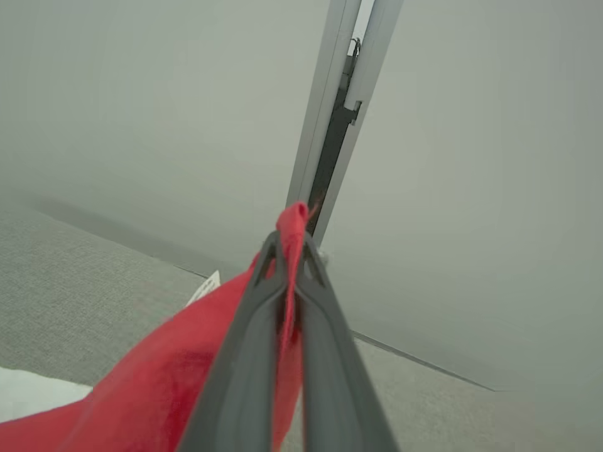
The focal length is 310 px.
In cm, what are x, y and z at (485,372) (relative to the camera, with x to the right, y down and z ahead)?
(35.1, 28.0, 58.8)

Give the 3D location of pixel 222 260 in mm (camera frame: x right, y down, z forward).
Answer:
(-156, 67, 598)

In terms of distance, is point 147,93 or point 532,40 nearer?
point 532,40

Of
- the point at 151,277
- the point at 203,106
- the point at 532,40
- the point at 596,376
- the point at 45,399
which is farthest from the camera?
the point at 596,376

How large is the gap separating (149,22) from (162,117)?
13.1 centimetres

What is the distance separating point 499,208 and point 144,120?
0.563 metres

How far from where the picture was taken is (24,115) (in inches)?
21.20

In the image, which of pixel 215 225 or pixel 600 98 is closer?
pixel 600 98

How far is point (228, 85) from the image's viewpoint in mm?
438

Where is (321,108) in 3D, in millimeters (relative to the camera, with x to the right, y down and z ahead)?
(29, -168, 436)

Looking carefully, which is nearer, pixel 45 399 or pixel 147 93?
pixel 45 399

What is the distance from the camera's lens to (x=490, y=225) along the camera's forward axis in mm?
457

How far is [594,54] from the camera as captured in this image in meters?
0.338

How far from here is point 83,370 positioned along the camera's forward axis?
200mm

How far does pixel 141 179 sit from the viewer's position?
548mm

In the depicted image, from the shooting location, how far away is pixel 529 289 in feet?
1.608

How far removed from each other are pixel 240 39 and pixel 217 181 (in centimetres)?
21.8

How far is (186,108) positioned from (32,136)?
0.348m

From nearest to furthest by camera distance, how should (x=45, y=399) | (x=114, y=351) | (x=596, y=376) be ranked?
(x=45, y=399), (x=114, y=351), (x=596, y=376)

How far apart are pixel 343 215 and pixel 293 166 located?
0.382 feet

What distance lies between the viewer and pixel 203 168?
51.0cm

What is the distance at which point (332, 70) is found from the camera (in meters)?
0.410

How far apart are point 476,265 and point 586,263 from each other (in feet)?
0.488
